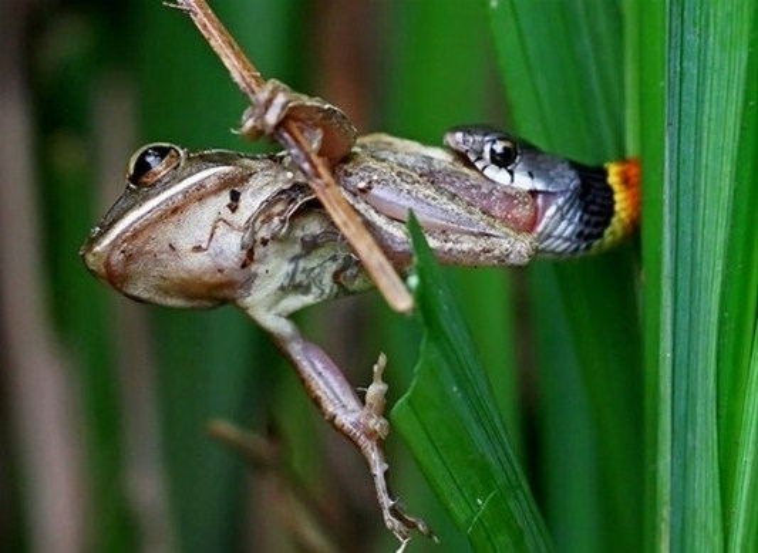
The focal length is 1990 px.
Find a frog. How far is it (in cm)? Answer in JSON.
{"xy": [306, 248], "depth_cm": 26.5}
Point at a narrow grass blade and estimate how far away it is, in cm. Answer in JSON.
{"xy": [464, 428], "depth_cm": 22.4}
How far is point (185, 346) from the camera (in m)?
0.38
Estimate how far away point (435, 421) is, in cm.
22.0
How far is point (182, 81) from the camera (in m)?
0.36
